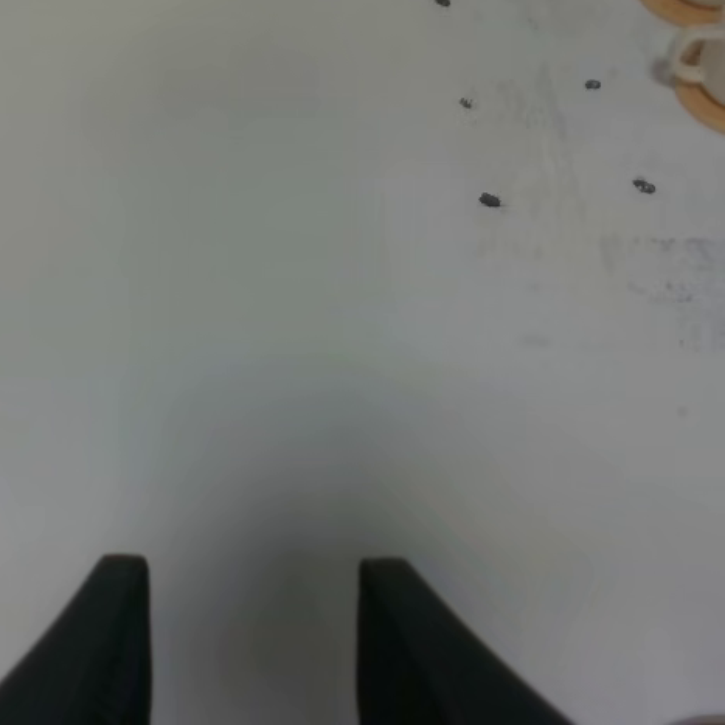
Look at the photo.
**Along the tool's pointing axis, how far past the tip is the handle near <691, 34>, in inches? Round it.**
Still 14 in.

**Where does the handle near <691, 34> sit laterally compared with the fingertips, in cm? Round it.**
Should be 20 cm right.

